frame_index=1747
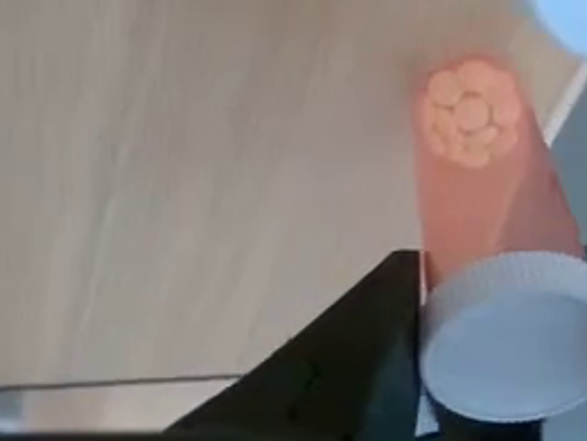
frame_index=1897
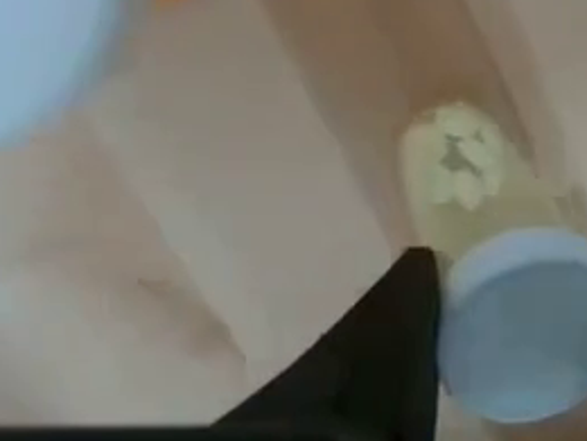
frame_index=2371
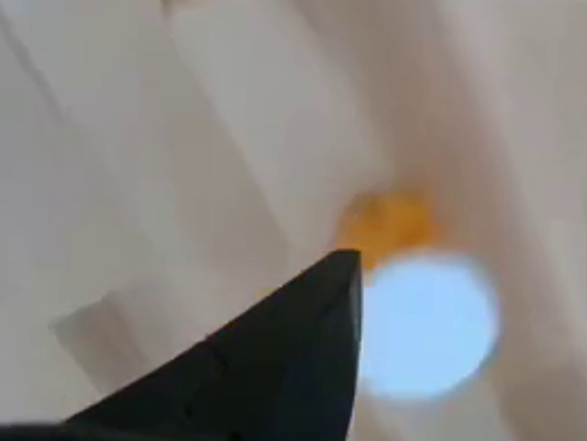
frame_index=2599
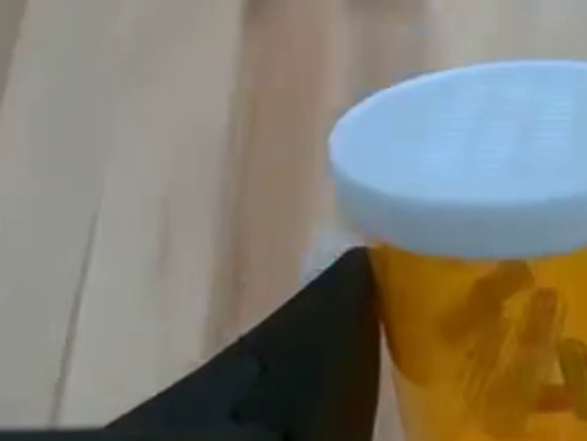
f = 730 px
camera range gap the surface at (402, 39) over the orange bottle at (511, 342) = 23.3cm
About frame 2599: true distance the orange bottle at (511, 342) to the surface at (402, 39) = 25.2cm
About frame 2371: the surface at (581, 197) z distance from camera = 26.9cm
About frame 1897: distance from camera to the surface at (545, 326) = 8.4cm
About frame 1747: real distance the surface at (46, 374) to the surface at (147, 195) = 5.3cm
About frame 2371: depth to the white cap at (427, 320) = 21.2cm
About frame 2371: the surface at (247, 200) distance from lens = 26.3cm
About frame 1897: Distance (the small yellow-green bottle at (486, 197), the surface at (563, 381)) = 3.5cm
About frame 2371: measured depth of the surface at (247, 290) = 27.8cm
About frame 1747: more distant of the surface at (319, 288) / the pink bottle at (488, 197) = the surface at (319, 288)
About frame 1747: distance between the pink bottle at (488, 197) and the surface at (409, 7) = 4.5cm
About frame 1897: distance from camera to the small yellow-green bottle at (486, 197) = 11.2cm
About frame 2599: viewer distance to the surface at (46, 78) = 31.1cm
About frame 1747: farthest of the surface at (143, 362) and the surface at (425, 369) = the surface at (143, 362)
